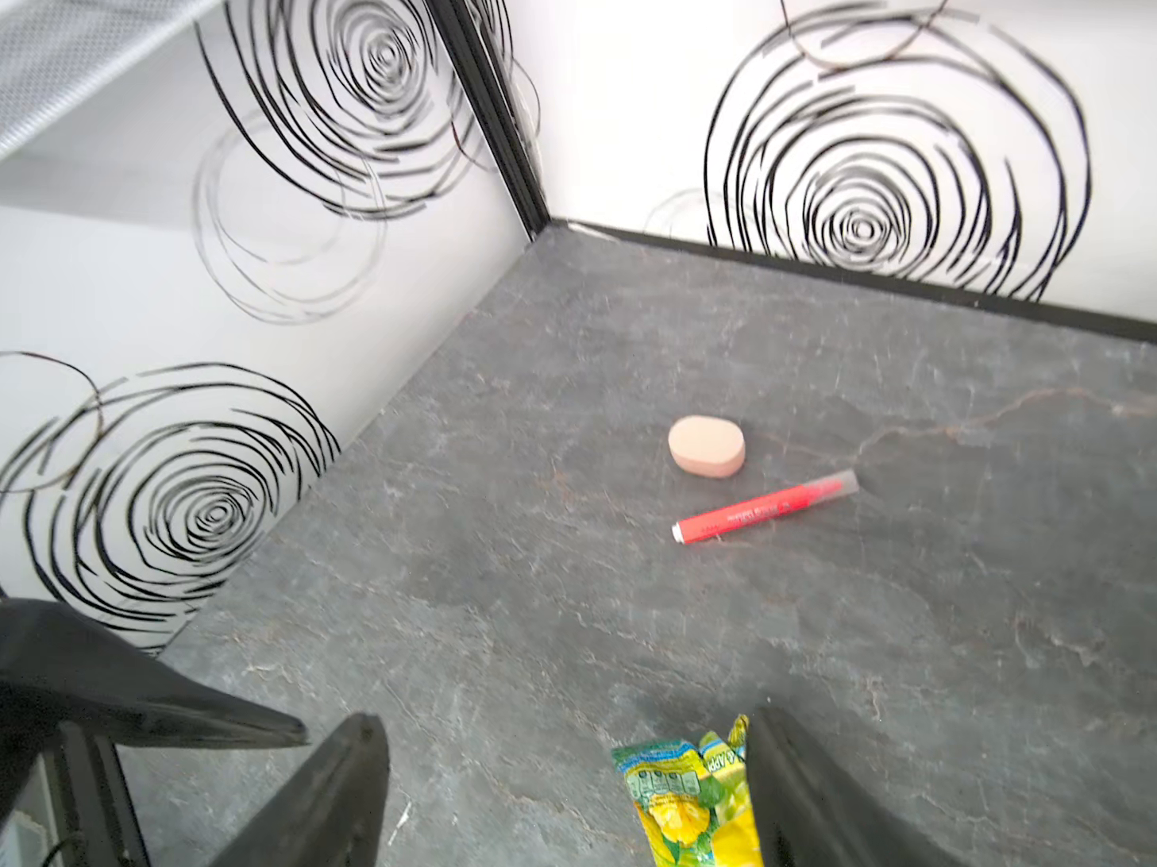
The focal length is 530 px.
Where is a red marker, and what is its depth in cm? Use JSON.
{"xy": [761, 514], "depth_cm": 38.9}
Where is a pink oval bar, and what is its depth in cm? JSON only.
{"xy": [705, 445], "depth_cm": 42.0}
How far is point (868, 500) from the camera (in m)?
0.38
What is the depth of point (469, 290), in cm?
74.6
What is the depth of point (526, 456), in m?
0.51
